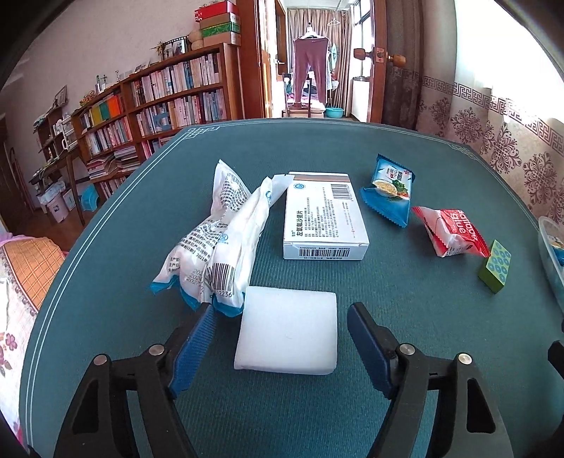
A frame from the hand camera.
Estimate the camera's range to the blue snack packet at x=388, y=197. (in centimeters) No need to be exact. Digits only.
19
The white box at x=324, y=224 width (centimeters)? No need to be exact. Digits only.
6
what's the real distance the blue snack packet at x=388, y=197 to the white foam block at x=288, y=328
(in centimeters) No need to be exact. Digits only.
16
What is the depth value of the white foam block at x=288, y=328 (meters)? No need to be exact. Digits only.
0.10
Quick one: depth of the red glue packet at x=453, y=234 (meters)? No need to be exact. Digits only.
0.14
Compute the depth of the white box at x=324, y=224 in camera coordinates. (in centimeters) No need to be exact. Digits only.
16
